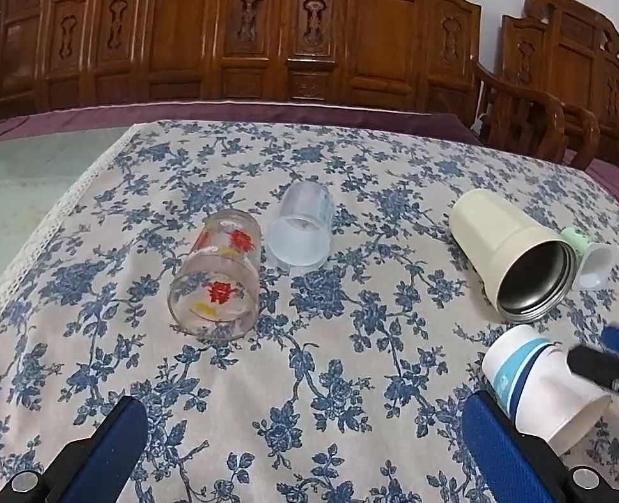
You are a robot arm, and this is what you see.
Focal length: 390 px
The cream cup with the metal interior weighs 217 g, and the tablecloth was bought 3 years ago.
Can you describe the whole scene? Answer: Several cups lie on their sides on a white tablecloth with a blue floral pattern, including a clear glass with red flowers, a translucent cup, a cream cup with a metal interior and a white cup with blue bands. Dark blue gripper fingers reach in from the bottom of the view. Carved wooden seating stands behind the table.
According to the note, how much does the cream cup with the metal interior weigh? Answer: It weighs 217 g.
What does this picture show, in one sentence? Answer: A gripper is held over a table with a blue floral cloth, where a handful of different cups have been laid on their sides in front of carved wooden furniture.
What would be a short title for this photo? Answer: Cups on a floral tablecloth
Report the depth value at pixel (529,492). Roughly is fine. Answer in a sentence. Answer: I'd estimate 66 mm.
